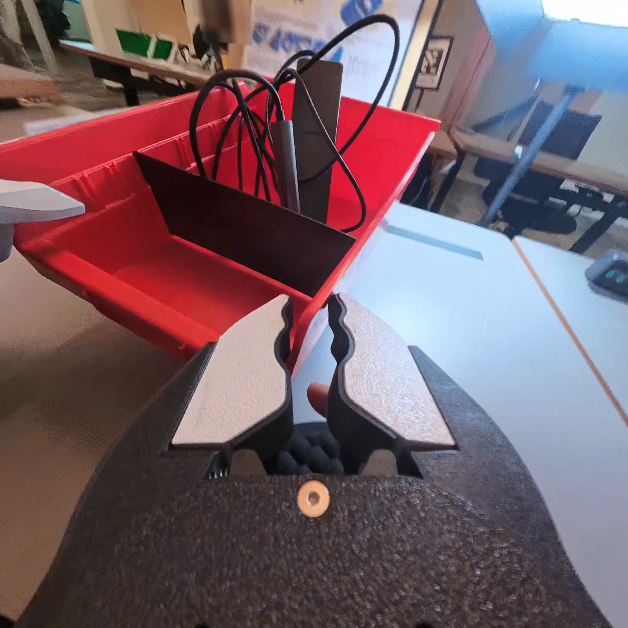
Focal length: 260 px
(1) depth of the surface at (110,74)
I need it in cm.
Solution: Roughly 169.3 cm from the viewpoint.
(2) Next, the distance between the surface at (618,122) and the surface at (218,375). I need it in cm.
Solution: Roughly 539.0 cm in a straight line.
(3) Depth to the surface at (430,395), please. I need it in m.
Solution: Close to 0.075 m.
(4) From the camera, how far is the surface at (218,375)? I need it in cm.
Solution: I'd estimate 8.1 cm.
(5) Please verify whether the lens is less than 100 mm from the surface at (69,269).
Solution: No.
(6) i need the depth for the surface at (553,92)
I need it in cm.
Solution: Roughly 210.9 cm.
